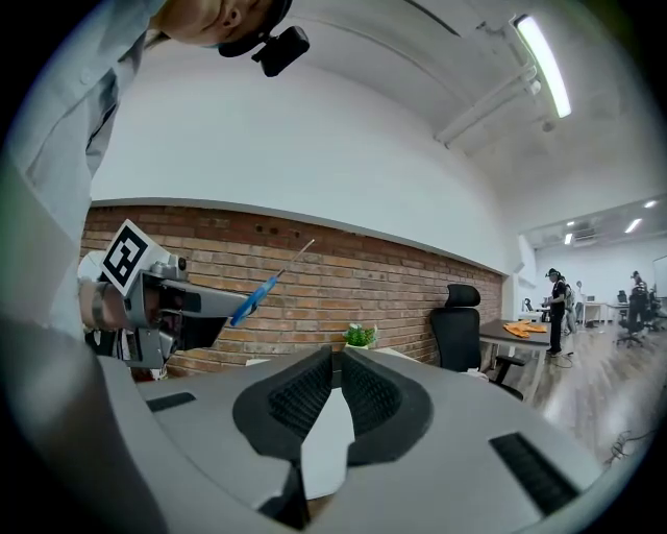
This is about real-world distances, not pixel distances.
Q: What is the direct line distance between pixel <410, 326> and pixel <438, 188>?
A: 46 inches
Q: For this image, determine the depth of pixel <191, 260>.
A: 24 inches
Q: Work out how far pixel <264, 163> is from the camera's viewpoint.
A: 26 inches
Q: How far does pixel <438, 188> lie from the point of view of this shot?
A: 44 inches
